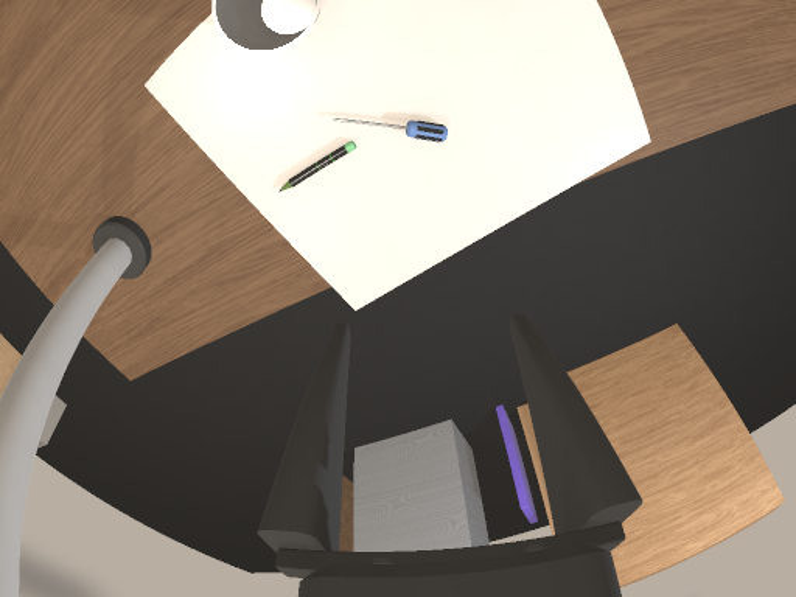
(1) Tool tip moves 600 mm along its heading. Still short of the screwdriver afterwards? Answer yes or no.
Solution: no
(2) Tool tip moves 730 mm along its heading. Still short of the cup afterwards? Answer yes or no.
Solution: no
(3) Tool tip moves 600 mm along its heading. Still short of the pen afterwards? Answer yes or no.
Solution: no
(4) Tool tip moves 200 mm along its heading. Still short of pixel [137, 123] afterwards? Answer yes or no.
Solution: yes
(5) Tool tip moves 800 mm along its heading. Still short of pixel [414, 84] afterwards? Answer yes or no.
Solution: no
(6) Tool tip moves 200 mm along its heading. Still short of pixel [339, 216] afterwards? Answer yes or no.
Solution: yes
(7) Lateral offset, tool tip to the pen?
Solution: 92 mm left
